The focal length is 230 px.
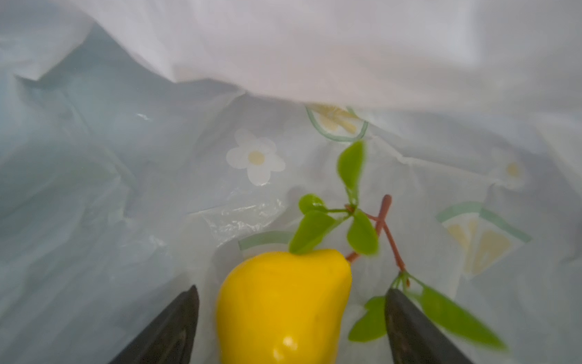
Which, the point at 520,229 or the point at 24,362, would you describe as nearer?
the point at 24,362

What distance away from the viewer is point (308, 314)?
9.7 cm

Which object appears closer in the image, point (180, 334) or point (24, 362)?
point (180, 334)

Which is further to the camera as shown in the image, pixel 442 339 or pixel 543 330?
pixel 543 330

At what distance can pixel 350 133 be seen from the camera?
0.702 feet

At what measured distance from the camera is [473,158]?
22.3 cm

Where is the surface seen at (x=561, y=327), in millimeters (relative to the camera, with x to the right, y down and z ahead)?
(173, 87, 158)

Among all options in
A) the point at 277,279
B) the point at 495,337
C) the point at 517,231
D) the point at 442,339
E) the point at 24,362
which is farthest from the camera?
the point at 517,231

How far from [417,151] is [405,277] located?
11.0cm

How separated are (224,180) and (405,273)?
143 mm

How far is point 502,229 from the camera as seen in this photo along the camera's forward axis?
0.19m

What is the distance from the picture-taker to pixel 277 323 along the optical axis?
0.09 metres

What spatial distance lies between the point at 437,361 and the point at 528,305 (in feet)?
0.52

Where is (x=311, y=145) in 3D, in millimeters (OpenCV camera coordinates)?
(17, -30, 201)

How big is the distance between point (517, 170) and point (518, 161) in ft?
0.04

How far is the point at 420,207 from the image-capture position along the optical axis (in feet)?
0.63

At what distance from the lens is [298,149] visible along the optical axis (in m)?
0.20

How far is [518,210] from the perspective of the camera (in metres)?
0.20

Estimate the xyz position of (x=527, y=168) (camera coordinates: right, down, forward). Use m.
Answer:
(0.220, -0.012, 0.224)

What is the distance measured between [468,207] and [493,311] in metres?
0.07

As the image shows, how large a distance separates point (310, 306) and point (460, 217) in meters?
0.16

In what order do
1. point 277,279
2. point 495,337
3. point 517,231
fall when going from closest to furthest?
1. point 277,279
2. point 495,337
3. point 517,231

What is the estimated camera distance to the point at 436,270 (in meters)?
0.17
